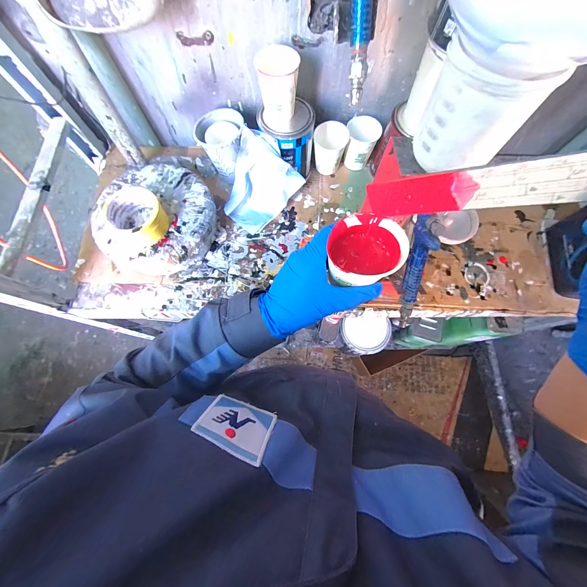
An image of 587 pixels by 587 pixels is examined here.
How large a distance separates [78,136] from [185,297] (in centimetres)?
44.9

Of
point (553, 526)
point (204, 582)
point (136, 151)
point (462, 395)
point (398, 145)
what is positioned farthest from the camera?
point (462, 395)

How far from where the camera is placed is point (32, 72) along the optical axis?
442 mm

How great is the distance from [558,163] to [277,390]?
0.950 ft

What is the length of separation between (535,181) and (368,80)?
1.649 feet

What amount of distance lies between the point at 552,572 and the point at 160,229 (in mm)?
599

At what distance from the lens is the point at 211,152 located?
0.514 meters

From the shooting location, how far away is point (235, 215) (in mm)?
562

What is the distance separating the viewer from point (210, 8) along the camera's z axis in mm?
391

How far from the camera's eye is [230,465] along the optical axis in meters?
0.200

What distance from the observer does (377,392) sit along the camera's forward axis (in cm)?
132.7

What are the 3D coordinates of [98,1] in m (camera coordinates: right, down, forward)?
(-0.249, -0.373, 0.333)

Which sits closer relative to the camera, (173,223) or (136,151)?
(173,223)

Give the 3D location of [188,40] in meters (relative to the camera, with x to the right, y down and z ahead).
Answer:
(-0.172, -0.416, 0.429)

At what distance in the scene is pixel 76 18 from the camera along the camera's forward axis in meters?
0.341

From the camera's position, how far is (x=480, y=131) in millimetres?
246

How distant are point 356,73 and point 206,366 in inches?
13.18

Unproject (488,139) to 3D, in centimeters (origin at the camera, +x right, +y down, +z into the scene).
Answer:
(19.0, -14.9, 25.3)

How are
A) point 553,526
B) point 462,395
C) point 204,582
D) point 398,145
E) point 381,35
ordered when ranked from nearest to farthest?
point 204,582
point 553,526
point 398,145
point 381,35
point 462,395

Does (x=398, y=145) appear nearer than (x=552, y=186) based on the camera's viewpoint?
No

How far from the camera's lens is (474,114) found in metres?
0.237

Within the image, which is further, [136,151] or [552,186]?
[136,151]

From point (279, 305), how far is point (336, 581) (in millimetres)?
202
